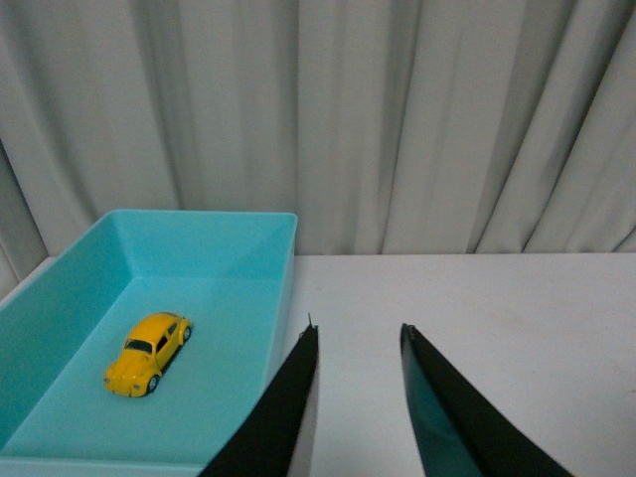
The distance separating the toy @ (157, 337) and the teal bin @ (52, 352) is roughly 0.11 m.
The maximum extent of the toy @ (157, 337) is roughly 0.09 m.
A grasp on the toy @ (157, 337) requires a jaw opening of about 0.05 m.
